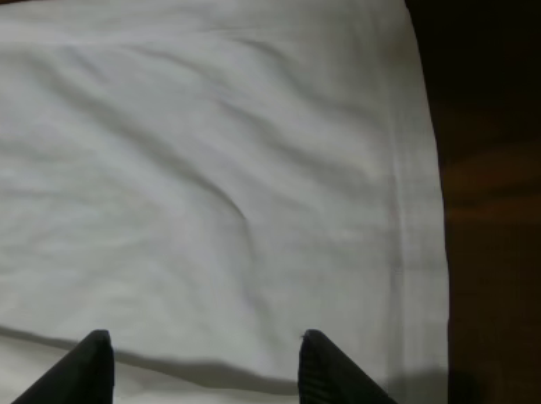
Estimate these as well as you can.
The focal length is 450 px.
Determine whether the gripper is lined up with the cloth at pixel (131, 160) to a tolerance of 20 millimetres.
No
How far must the end effector move forward until its tips are level with the cloth at pixel (131, 160)? Answer in mm.
159 millimetres
